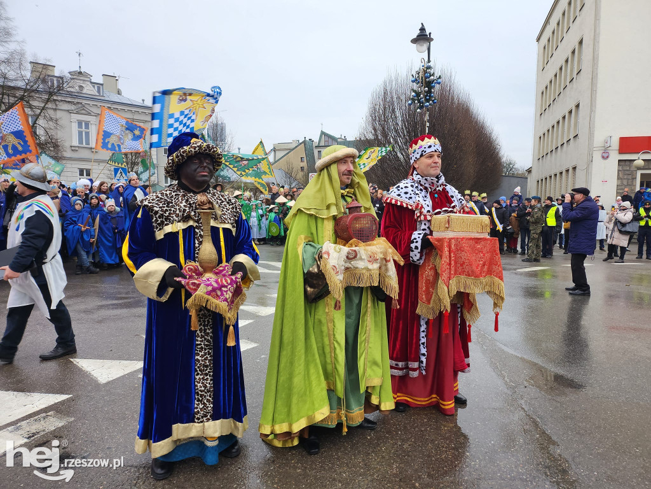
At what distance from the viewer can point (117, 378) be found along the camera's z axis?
4176 millimetres

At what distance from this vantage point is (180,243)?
2627 mm

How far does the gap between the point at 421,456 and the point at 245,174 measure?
497 inches

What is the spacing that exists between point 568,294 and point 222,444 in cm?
796

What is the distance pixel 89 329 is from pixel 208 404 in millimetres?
4081

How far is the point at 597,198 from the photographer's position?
16.8 m

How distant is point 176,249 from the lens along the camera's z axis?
2.63 meters

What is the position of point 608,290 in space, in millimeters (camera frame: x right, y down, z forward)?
(6048, 987, 8961)

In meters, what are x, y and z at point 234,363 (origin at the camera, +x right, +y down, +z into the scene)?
(-0.60, 0.79, 2.78)

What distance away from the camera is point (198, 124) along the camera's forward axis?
421cm

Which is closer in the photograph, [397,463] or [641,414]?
[397,463]

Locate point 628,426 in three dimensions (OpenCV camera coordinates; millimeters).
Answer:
(2411, 1445, 3332)

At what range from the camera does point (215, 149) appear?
8.75 ft

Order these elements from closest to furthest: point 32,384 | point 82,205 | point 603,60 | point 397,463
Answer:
point 397,463
point 32,384
point 82,205
point 603,60

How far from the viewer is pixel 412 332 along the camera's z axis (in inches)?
142

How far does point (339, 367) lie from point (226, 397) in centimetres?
79

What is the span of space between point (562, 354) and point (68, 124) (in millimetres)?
42382

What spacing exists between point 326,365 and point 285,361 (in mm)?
299

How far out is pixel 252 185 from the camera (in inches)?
2340

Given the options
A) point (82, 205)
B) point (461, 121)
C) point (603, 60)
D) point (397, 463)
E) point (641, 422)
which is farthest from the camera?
point (461, 121)

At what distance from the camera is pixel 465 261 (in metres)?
3.21

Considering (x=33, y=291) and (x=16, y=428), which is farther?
(x=33, y=291)

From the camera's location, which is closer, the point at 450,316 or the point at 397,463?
the point at 397,463
